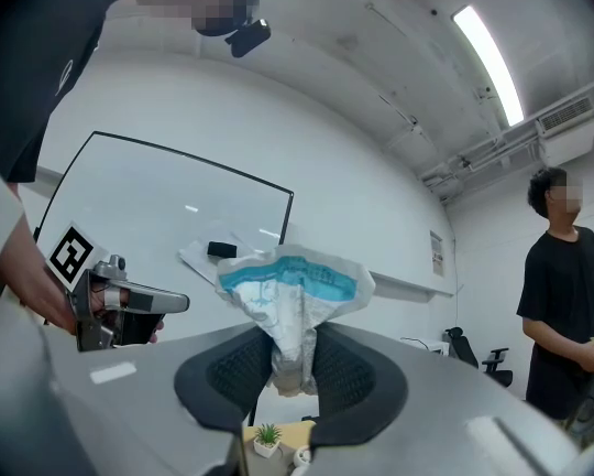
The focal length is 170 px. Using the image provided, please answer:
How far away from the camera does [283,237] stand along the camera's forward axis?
0.78 meters

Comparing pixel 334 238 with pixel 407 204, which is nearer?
pixel 334 238

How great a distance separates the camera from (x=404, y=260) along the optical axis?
1417mm

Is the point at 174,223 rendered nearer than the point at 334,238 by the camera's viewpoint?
Yes

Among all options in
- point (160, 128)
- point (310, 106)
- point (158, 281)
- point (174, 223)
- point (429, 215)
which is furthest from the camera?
point (429, 215)

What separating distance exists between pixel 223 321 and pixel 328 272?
646 mm

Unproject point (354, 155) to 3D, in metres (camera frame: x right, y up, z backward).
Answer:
(0.564, 0.809, -1.499)

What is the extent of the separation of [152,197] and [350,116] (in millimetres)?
2037

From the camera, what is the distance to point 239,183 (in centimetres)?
75.0

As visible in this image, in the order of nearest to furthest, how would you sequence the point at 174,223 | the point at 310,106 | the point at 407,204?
1. the point at 174,223
2. the point at 310,106
3. the point at 407,204

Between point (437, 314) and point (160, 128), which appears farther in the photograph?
point (437, 314)

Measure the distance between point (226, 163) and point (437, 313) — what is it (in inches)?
116.14

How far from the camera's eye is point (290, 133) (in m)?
1.21

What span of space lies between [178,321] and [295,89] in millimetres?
2164

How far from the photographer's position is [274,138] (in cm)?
112.6

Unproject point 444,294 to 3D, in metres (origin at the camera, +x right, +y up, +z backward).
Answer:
(2.119, -0.791, -1.832)

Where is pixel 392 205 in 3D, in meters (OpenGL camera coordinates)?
(0.972, 0.338, -1.555)

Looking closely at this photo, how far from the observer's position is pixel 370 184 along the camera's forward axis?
1470mm

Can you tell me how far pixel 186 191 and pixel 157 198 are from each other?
128 mm

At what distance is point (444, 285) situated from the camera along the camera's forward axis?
1768mm

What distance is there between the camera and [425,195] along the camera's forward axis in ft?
6.86

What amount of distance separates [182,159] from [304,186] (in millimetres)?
745

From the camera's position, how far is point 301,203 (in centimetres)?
106.2
